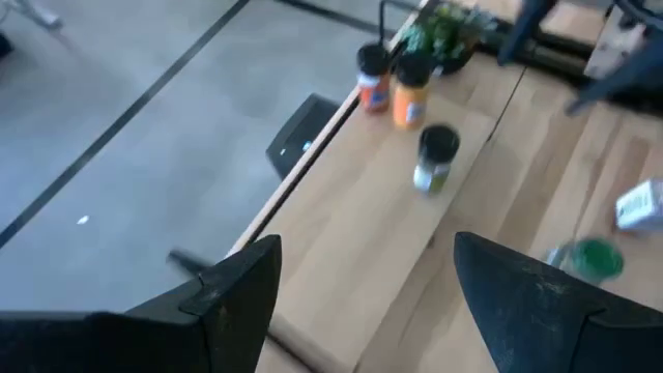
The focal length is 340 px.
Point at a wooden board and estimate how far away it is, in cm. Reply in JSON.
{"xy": [557, 164], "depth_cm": 49.8}
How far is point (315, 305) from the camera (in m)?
0.412
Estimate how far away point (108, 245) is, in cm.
143.5
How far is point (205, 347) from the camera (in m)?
0.059
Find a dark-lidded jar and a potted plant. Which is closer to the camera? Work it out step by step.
Dark-lidded jar: at (438, 139), depth ≈ 37.1 cm
Potted plant: at (448, 32), depth ≈ 50.7 cm
Compare the depths: 37.1 < 50.7
Answer: dark-lidded jar
